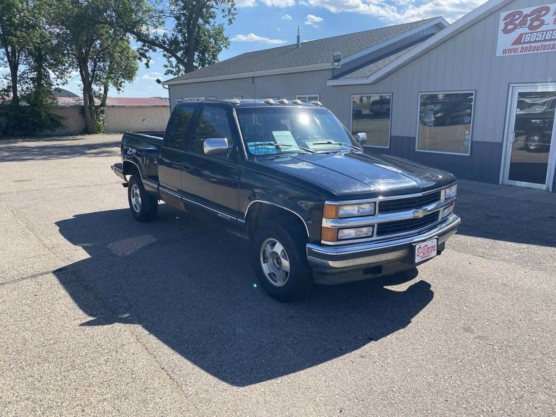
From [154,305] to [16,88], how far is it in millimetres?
30529

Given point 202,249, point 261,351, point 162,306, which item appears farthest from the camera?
point 202,249

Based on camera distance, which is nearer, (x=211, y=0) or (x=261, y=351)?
(x=261, y=351)

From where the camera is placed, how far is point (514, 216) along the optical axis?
796 cm

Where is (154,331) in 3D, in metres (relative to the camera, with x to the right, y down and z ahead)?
(-1.08, 1.08, 3.89)

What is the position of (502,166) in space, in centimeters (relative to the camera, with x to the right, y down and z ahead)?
(548, -102, 1087)

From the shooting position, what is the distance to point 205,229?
23.1 ft

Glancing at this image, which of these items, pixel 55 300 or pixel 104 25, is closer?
pixel 55 300

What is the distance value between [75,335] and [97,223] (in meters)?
4.01

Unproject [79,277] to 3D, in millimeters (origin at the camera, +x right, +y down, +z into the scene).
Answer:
(-2259, 790, 5086)

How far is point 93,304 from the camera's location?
440 centimetres

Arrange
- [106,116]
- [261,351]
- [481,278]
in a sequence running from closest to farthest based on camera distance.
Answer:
[261,351]
[481,278]
[106,116]

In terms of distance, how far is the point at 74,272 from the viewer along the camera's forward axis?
5.23m

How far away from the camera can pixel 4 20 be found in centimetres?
2616

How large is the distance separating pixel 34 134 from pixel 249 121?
30.1 meters

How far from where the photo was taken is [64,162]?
651 inches

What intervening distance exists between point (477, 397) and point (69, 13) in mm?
30192

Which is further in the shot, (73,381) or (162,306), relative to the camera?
(162,306)

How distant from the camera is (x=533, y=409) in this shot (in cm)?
291

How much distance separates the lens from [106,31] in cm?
2906

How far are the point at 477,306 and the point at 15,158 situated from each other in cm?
1849

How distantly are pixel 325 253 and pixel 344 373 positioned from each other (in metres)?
0.99

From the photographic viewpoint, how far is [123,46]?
31.2m
